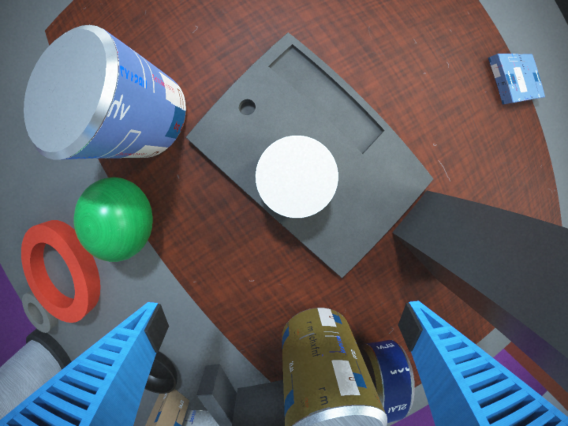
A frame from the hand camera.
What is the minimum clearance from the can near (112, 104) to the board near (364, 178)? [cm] 0.8 cm
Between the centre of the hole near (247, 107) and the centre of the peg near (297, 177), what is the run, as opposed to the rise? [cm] 6.2 cm
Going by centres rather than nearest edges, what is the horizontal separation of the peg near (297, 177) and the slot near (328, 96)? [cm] 6.7 cm
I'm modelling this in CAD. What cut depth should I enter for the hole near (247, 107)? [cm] 0.8 cm
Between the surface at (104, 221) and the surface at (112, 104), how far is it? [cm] 8.6 cm
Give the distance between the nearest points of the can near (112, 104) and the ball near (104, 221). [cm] 1.6 cm
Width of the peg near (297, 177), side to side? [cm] 5.0 cm
